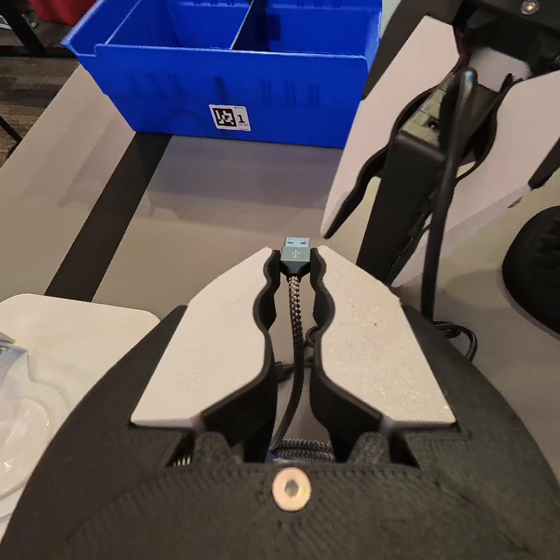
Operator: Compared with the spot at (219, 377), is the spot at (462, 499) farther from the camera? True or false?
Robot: false
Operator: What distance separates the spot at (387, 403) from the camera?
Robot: 2.6 inches
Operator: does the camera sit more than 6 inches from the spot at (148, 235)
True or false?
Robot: true
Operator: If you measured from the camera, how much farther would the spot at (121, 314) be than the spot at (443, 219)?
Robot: 6.4 inches
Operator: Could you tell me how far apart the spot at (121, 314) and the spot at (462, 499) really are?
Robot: 11.0 inches
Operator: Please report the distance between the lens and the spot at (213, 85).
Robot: 11.8 inches
